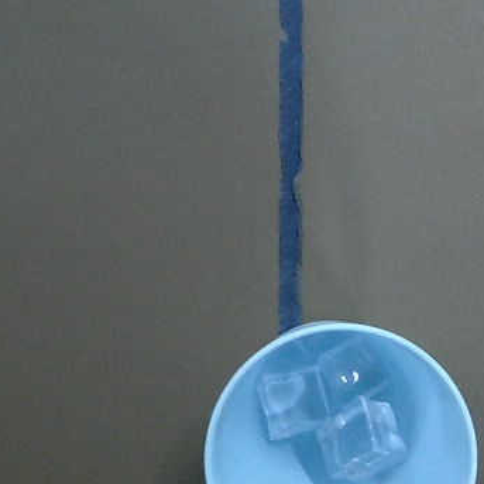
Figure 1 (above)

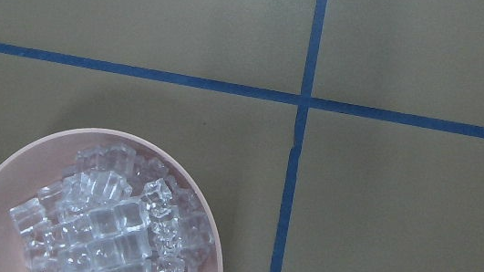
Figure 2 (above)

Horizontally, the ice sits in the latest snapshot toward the left.
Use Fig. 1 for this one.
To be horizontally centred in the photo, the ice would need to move left.
